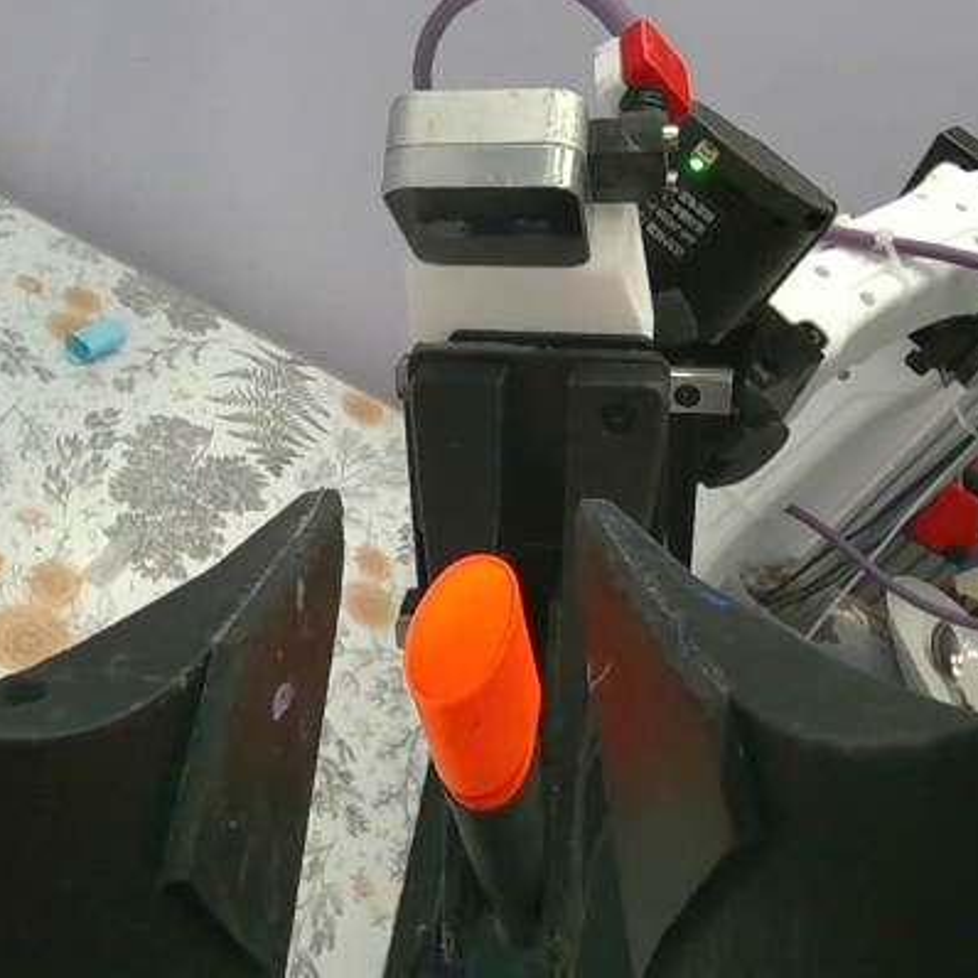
Operator: How far does the bright orange cap sit to either side of the jaws? Reply in plain English.
Robot: Relative to the jaws, the side-to-side position of the bright orange cap is 0.002 m right.
